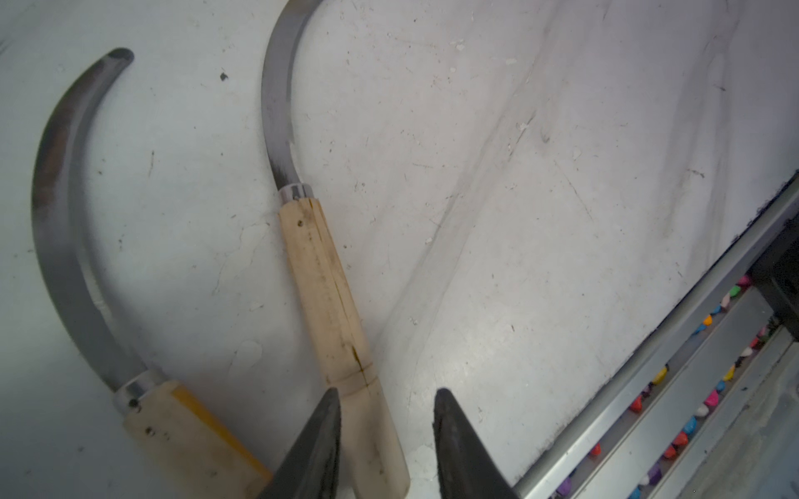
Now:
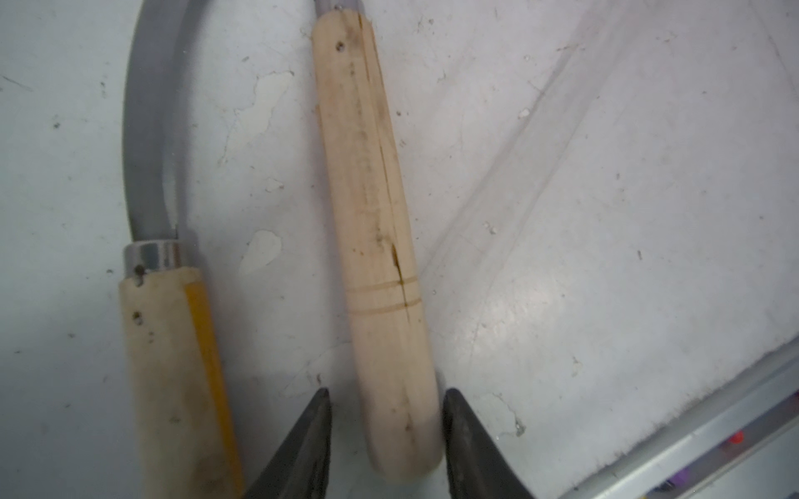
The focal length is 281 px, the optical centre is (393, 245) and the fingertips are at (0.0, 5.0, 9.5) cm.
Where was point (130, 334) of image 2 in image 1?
[147, 445]
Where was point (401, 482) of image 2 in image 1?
out of view
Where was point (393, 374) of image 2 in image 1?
[365, 435]
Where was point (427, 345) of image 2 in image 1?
[386, 410]
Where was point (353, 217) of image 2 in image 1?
[323, 333]
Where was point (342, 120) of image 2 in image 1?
[307, 270]
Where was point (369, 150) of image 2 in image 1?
[328, 287]
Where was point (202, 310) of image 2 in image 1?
[193, 402]
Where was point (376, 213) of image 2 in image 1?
[338, 328]
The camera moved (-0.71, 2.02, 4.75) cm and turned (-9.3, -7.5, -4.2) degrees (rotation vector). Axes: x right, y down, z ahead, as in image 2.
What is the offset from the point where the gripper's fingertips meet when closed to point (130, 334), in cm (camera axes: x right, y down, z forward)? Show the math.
In image 1: (147, 445)
Lens distortion: small
Without the rotation = (147, 445) rotated by (9.3, 7.5, 4.2) degrees = (212, 355)
Disparity in x = 212 − 130 = 82 px
Pixels from centre = 212 − 393 = -181 px
Depth = (focal length × move right − pixels from centre × move ahead) ÷ disparity = (281 × (-0.71) − (-181) × 4.75) ÷ 82 = (-199.51 − (-859.75)) ÷ 82 = 660.24 ÷ 82 = 8.1 cm
Right of the camera ≈ -7.5 cm
Down from the camera ≈ 2.4 cm
Offset = (right, down, depth) − fingertips = (-7.5, 2.4, 8.1) − (0.0, 5.0, 9.5) = (-7.5, -2.6, -1.4) cm
Between the fingers? no
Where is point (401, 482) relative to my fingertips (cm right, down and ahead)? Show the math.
In image 1: out of view, so can't triangulate
Depth by eye ≈ 8.2 cm
Right of the camera ≈ 0.2 cm
Down from the camera ≈ 6.5 cm
Offset = (right, down, depth) − fingertips = (0.2, 6.5, 8.2) − (0.0, 5.0, 9.5) = (0.2, 1.5, -1.3) cm
Between the fingers? yes
